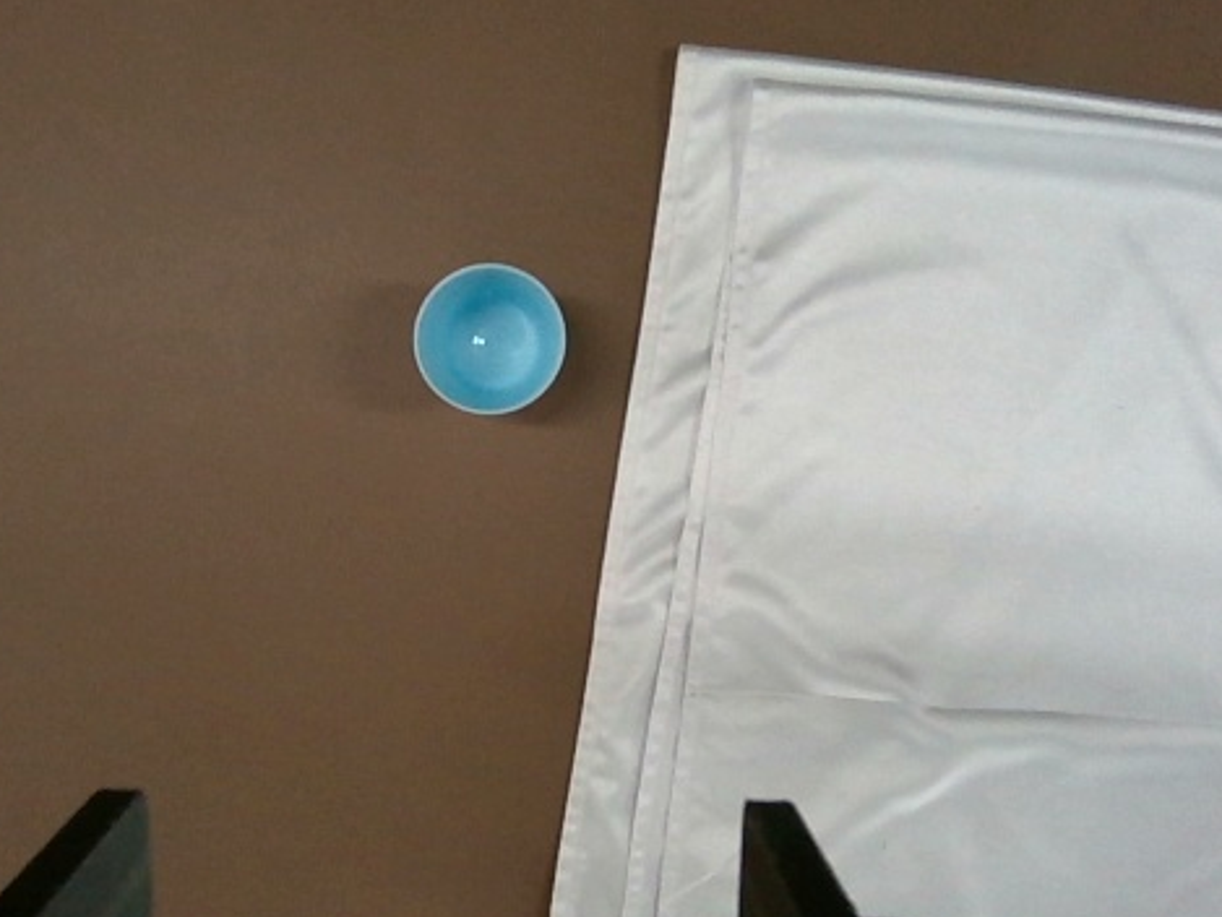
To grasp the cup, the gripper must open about 85 mm.
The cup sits 587 mm from the camera.
